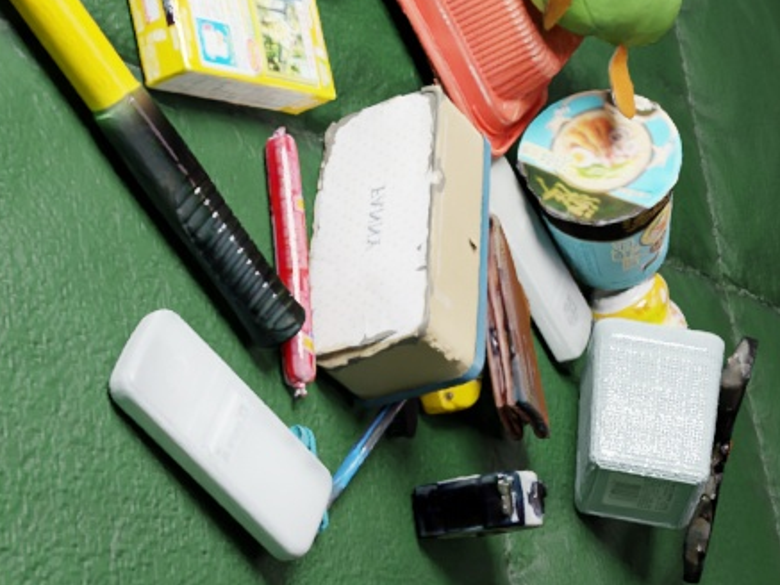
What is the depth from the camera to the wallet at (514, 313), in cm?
101.5
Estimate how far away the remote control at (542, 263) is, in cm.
112.8
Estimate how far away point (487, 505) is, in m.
0.922
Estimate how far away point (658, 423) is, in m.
1.063
